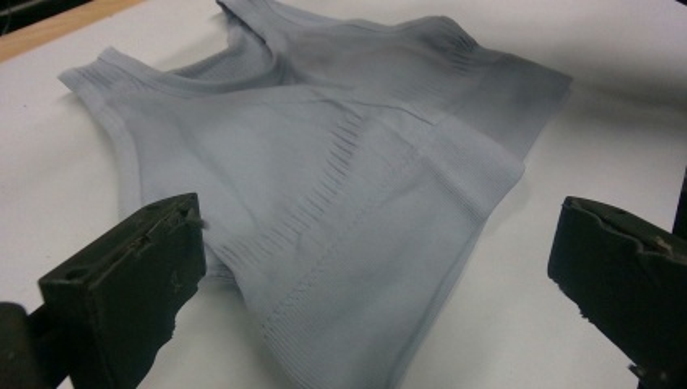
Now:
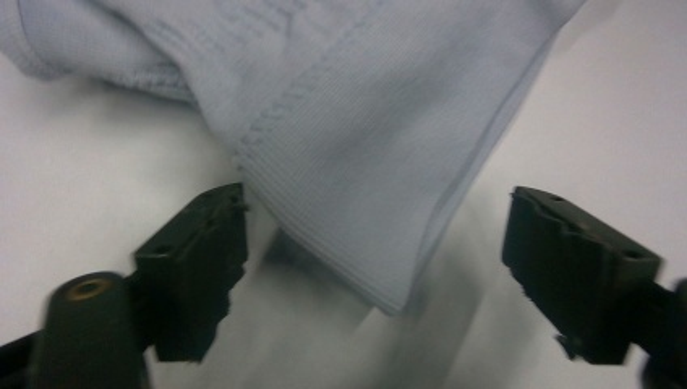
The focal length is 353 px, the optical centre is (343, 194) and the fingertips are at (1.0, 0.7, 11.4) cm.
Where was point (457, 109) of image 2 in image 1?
[411, 285]
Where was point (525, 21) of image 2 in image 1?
[457, 219]
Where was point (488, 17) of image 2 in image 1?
[429, 220]
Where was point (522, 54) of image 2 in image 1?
[457, 241]
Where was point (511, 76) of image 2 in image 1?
[449, 258]
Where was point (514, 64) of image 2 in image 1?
[451, 249]
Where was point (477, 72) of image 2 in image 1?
[424, 257]
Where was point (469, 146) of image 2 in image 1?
[419, 311]
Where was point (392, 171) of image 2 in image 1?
[363, 335]
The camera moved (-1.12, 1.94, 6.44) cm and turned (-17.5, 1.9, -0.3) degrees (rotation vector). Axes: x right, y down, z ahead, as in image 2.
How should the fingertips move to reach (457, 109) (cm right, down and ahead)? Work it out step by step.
Match in image 1: (411, 285)
Lens distortion: small
Without the rotation = (411, 285) rotated by (17.5, -1.9, 0.3) degrees = (397, 175)
Shift in y = 175 − 109 = 66 px
Pixels from centre = 175 − 194 = -19 px
Depth = (focal length × move down − pixels from centre × move ahead) ÷ shift = (353 × 1.94 − (-19) × 6.44) ÷ 66 = (684.82 − (-122.36)) ÷ 66 = 807.18 ÷ 66 = 12.2 cm
Right of the camera = (x − centre x) × depth ÷ focal length = (457 − 343) × 12.2 ÷ 353 = 3.9 cm
Down from the camera = (y − centre y) × depth ÷ focal length = (109 − 194) × 12.2 ÷ 353 = -2.9 cm
From the fingertips = (right, down, depth) − fingertips = (3.9, -2.9, 12.2) − (1.0, 0.7, 11.4) = (2.9, -3.6, 0.8) cm
Between the fingers? no
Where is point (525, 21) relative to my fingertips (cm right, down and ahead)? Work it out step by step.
Match in image 1: (457, 219)
Lens distortion: small
Without the rotation = (457, 219) rotated by (17.5, -1.9, 0.3) degrees = (447, 110)
Shift in y = 110 − 21 = 89 px
Pixels from centre = 110 − 194 = -84 px
Depth = (focal length × move down − pixels from centre × move ahead) ÷ shift = (353 × 1.94 − (-84) × 6.44) ÷ 89 = (684.82 − (-540.96)) ÷ 89 = 1225.78 ÷ 89 = 13.8 cm
Right of the camera = (x − centre x) × depth ÷ focal length = (525 − 343) × 13.8 ÷ 353 = 7.1 cm
Down from the camera = (y − centre y) × depth ÷ focal length = (21 − 194) × 13.8 ÷ 353 = -6.8 cm
From the fingertips = (right, down, depth) − fingertips = (7.1, -6.8, 13.8) − (1.0, 0.7, 11.4) = (6.1, -7.5, 2.4) cm
Between the fingers? no
